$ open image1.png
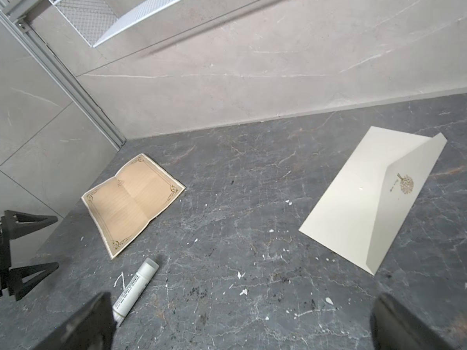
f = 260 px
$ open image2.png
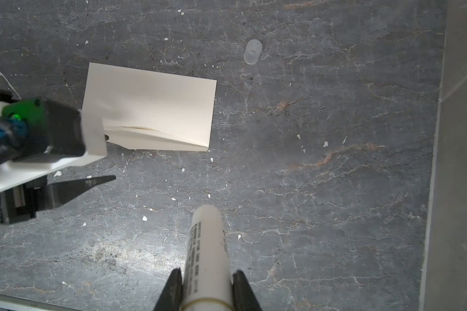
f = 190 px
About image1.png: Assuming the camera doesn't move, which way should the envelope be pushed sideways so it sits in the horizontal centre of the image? left
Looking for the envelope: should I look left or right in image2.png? left
